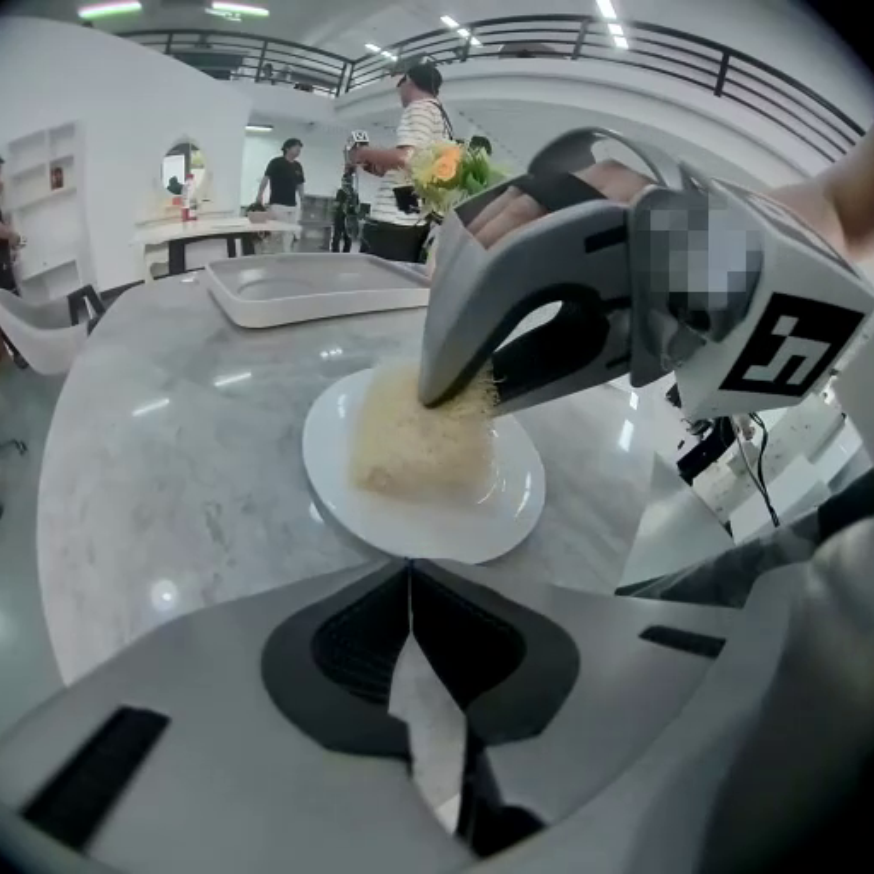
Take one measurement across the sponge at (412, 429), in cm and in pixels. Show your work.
Physical size ≈ 6.5 cm
Endpoints: (356, 426), (492, 435)
Apparent size = √((492 − 356)² + (435 − 426)²) = 136 px
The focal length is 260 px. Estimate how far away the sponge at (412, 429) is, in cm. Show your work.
Distance = focal length × physical size / apparent size = 260 × 6.5 / 136 = 12.4 cm
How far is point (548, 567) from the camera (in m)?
0.120
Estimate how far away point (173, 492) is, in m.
0.098
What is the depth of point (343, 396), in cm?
16.4
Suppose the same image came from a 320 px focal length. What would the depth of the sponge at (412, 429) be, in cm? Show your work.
Distance = focal length × physical size / apparent size = 320 × 6.5 / 136 = 15.3 cm
